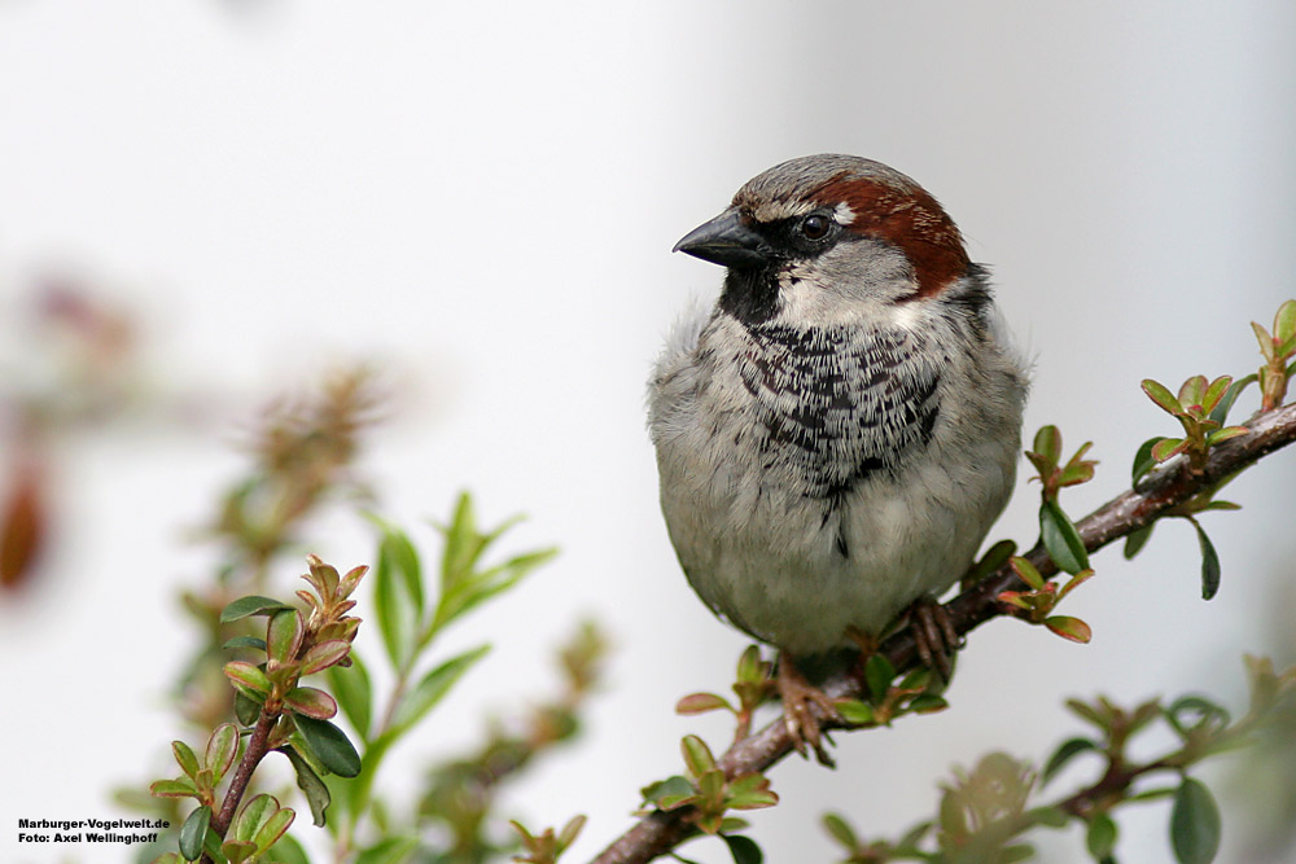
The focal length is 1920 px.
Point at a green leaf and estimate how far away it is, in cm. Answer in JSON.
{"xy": [398, 596], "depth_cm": 23.3}
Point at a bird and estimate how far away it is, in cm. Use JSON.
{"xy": [833, 413], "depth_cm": 27.9}
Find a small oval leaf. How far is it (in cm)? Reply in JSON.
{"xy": [1208, 565], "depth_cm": 21.3}
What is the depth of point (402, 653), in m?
0.232
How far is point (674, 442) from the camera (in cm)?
29.0
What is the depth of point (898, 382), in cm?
28.0
